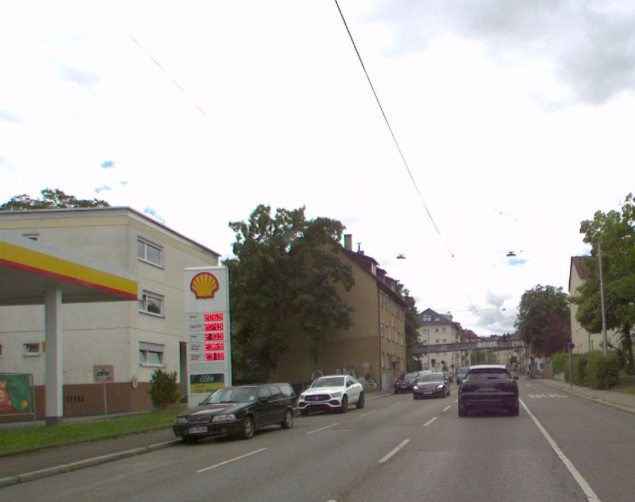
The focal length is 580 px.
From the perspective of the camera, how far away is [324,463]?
10061 millimetres

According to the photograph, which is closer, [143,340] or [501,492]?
[501,492]

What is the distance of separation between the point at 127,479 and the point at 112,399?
22404 mm

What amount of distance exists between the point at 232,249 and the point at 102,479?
41.1 m

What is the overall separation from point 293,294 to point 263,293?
2381mm

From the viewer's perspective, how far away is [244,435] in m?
15.8

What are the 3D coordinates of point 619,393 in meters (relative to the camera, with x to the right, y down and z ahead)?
(13.88, 6.25, 24.32)

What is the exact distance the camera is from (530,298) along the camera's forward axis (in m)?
71.1

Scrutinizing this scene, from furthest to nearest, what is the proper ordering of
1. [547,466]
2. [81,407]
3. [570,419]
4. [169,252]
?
1. [169,252]
2. [81,407]
3. [570,419]
4. [547,466]

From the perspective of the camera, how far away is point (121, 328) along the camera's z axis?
3237cm

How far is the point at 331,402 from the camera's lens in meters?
23.9

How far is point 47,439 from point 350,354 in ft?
125

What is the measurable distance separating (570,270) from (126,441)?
5471 centimetres

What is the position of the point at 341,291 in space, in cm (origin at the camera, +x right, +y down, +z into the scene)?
(236, 359, 5441)

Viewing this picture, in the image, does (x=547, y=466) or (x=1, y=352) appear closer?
(x=547, y=466)

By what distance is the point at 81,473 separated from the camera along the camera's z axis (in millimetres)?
12136

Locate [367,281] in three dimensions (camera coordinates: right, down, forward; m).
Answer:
(4.65, 2.58, 53.91)

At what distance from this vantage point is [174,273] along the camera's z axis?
123ft

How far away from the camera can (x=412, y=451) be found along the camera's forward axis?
35.0 ft

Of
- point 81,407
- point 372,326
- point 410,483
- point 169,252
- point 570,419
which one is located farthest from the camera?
point 372,326

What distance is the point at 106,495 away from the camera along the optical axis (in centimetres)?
914

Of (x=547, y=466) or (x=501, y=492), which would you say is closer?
(x=501, y=492)

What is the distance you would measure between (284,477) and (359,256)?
47.9 meters
